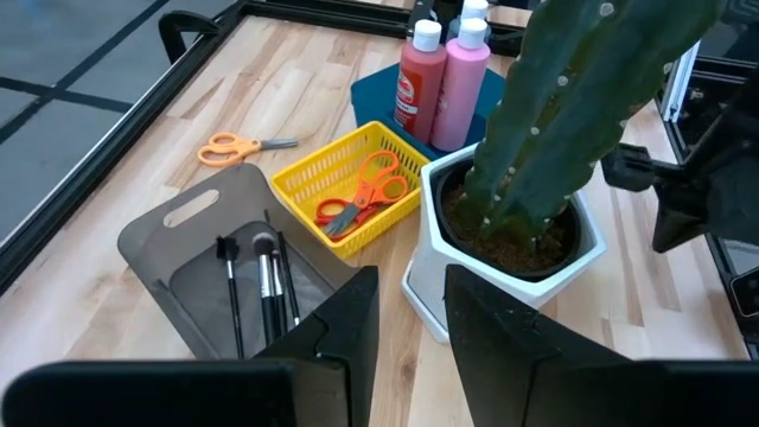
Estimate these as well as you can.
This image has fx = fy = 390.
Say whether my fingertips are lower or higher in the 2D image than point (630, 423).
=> Higher.
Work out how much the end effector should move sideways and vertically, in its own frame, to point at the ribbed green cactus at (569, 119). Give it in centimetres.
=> 8.1 to the right, 3.7 up
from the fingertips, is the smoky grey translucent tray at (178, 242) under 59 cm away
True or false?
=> True.
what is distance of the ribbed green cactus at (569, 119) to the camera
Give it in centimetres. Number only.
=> 18.6
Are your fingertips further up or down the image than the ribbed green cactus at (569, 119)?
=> Down.
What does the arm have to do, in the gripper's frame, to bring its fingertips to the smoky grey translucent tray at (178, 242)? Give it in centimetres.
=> 21.1 to the left, 9.6 down, 24.7 forward
